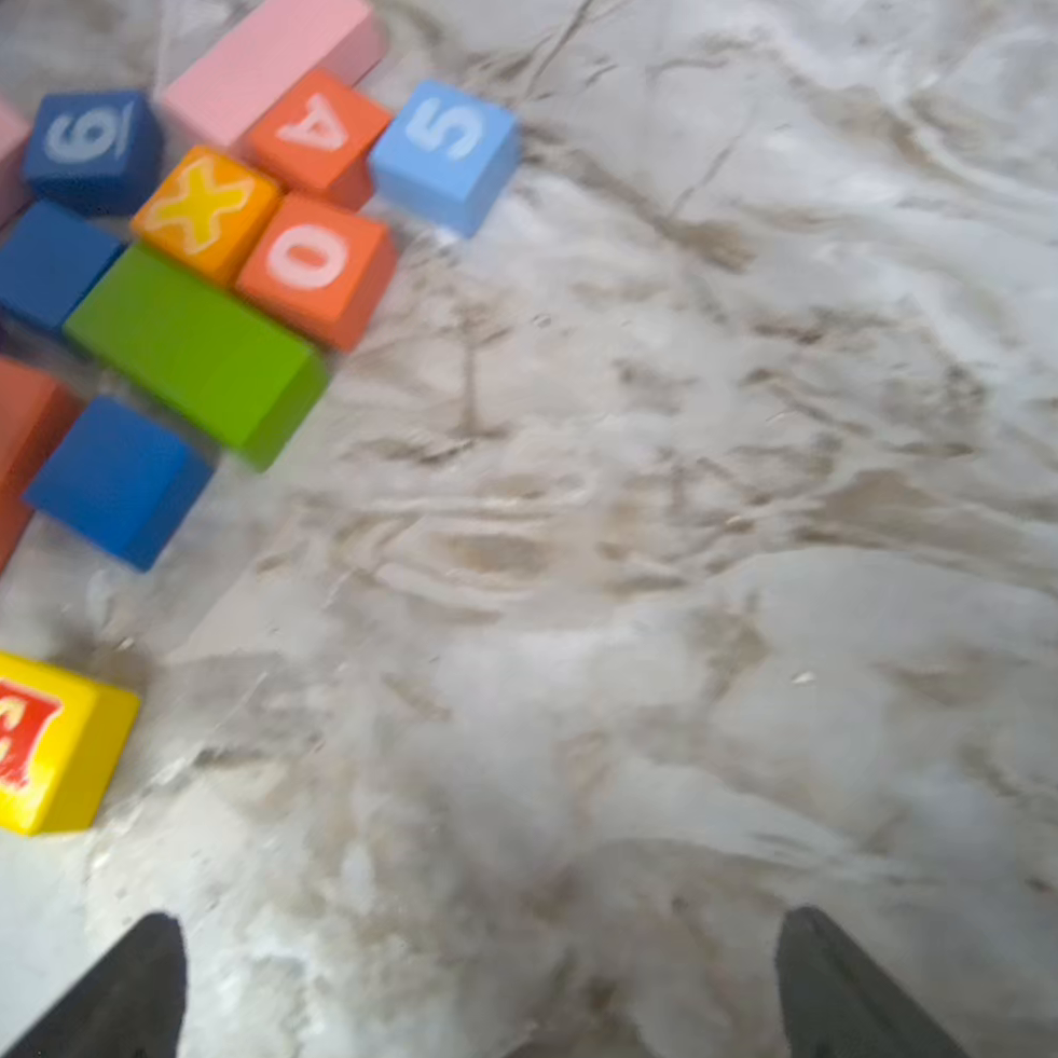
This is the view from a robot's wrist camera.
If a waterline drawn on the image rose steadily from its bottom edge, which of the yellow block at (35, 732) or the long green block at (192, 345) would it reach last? The long green block.
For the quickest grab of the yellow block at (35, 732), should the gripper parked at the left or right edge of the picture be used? Left.
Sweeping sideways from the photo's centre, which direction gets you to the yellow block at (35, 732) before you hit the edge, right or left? Left.
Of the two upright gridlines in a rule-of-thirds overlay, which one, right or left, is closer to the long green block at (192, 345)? Left.
